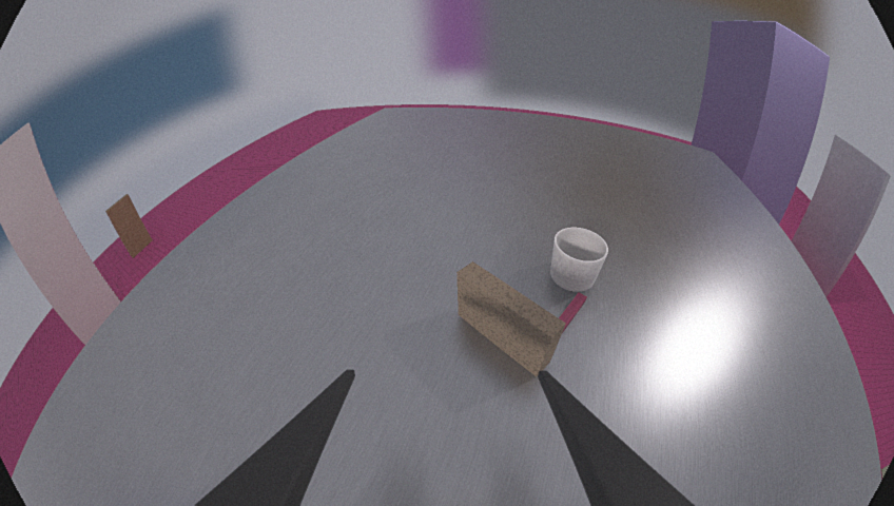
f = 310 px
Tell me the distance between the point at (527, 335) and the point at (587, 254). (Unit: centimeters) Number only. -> 15.3
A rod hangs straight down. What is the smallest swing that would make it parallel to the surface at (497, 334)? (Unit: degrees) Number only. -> 0
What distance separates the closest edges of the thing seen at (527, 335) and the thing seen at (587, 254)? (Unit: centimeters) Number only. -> 7.8
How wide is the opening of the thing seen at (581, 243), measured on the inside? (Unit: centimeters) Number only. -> 5.3
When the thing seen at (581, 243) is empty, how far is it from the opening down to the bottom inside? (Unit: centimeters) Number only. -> 4.0
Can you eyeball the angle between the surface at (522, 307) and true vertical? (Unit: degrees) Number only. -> 90
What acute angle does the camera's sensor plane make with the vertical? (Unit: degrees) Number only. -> 40
